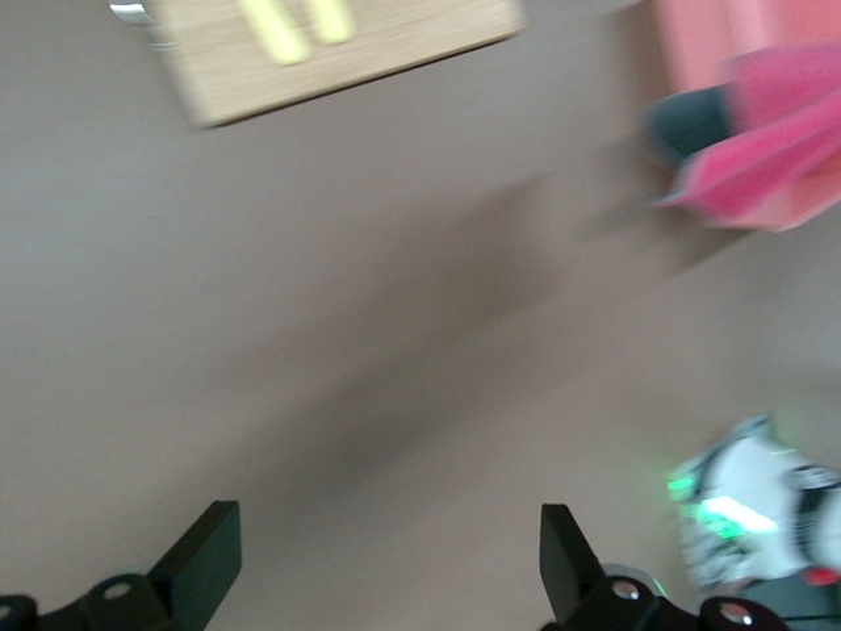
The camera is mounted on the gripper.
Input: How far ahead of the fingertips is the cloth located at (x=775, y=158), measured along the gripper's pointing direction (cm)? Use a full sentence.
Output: Moving straight along its axis, the tool tip reaches the level of the cloth located at (x=775, y=158) after 19.8 cm.
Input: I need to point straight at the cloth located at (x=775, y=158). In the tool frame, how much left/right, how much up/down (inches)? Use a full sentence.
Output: To line the gripper up with the cloth located at (x=775, y=158) in its own frame, it should move 9.9 in right and 6.2 in up.
